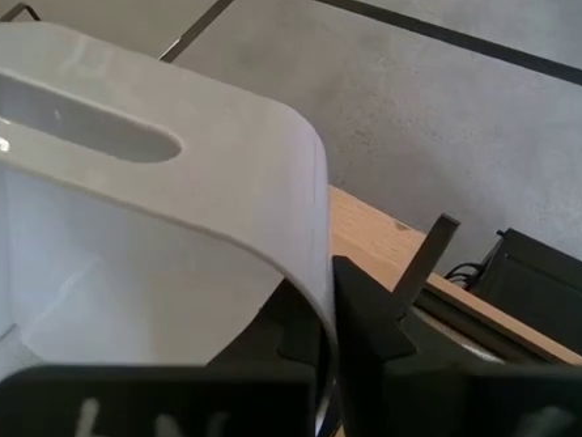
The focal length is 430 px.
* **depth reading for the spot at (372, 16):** 1.6 m
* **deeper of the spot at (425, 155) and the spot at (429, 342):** the spot at (425, 155)
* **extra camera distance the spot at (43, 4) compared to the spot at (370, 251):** 1.5 m
